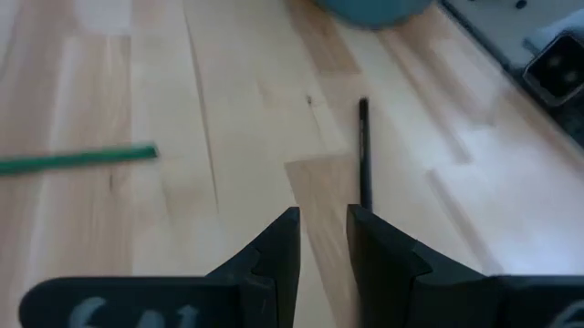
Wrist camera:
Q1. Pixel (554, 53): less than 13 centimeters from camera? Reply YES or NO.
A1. NO

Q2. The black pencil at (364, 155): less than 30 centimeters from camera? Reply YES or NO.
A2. YES

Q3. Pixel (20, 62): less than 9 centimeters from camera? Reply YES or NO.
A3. NO

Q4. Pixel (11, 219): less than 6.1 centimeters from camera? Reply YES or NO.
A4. NO

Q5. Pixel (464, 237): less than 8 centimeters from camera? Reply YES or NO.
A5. NO

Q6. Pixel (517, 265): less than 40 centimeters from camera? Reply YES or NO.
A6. YES

